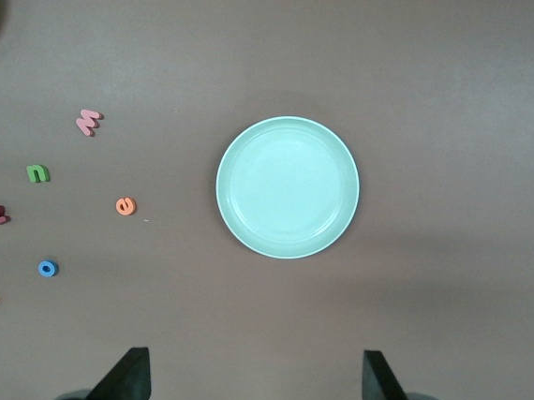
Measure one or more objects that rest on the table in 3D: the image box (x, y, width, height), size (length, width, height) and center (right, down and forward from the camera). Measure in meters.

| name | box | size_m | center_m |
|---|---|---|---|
| turquoise plate | [216, 116, 143, 143] | [0.193, 0.193, 0.020] | [0.029, -0.015, 0.519] |

